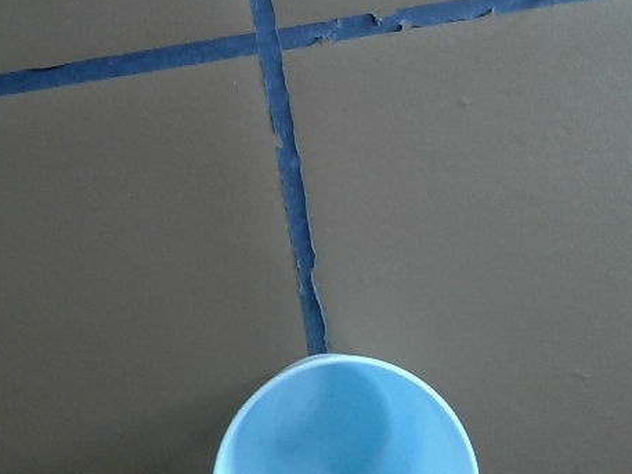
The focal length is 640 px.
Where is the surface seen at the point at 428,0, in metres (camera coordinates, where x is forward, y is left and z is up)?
(0.278, -0.049, 0.104)

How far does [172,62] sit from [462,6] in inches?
5.09

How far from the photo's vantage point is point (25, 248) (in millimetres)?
267

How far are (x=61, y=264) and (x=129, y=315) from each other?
36mm

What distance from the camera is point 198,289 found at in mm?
270

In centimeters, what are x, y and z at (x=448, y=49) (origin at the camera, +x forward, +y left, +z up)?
(27.8, -5.8, 8.2)

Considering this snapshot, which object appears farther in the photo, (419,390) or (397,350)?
(397,350)

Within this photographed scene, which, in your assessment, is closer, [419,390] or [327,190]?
[419,390]

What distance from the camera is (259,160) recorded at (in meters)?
0.27

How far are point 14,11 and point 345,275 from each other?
18.3 centimetres

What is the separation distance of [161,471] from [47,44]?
0.19 meters

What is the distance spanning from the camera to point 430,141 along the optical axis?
276 millimetres

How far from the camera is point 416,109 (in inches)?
10.88

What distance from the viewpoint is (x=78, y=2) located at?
27.2cm

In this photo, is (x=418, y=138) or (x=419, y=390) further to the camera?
(x=418, y=138)

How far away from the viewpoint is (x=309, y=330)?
27.1 cm

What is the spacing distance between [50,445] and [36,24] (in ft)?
0.59

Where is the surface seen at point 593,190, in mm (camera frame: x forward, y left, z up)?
(278, -119, 20)

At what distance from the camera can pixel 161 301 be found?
269 millimetres

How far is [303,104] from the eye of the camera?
0.27 meters

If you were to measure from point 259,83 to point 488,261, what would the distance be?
0.12m
